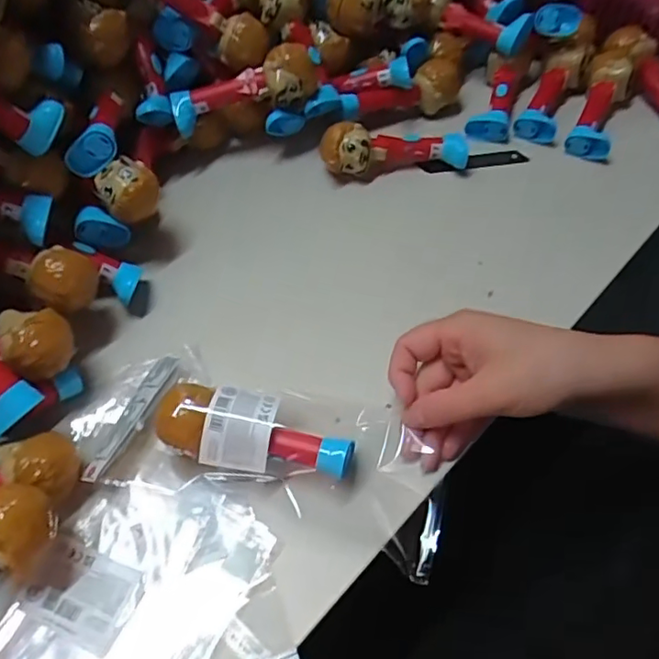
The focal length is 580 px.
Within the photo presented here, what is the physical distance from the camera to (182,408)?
34.9cm

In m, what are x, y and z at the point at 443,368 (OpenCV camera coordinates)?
(0.074, 0.025, 0.375)

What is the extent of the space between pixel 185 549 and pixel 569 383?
24.6 cm

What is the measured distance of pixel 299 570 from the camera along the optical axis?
0.34 meters

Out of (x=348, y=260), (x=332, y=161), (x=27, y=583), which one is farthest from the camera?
(x=348, y=260)

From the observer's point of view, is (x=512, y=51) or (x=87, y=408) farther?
(x=512, y=51)

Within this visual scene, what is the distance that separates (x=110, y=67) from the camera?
447mm

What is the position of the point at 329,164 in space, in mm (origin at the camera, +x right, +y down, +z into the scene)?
(0, -144, 506)

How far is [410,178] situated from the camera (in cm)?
52.5

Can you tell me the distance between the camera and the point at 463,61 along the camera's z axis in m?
0.59

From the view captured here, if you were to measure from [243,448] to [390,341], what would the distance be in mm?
287

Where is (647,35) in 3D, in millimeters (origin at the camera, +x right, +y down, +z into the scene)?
(316, -292, 576)

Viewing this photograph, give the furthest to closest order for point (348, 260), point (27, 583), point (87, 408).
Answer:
point (348, 260) → point (87, 408) → point (27, 583)

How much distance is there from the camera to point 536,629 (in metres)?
0.42

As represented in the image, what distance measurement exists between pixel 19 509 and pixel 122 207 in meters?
0.22

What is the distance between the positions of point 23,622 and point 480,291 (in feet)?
1.54

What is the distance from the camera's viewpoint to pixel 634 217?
0.56m

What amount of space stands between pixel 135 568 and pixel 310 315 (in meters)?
0.30

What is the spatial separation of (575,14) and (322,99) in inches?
10.88

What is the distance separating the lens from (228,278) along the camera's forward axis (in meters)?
0.54

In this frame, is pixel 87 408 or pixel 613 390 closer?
pixel 613 390

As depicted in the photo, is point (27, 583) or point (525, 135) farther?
point (525, 135)

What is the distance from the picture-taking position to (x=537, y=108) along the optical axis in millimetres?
551
